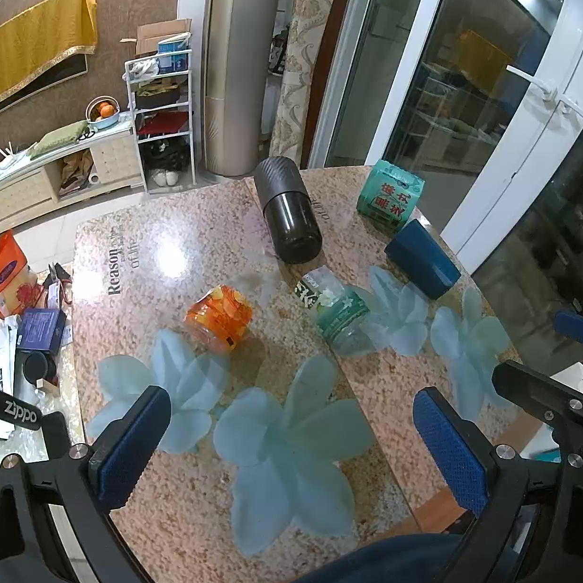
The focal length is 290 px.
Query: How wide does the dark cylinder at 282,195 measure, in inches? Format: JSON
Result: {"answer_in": 2.8}
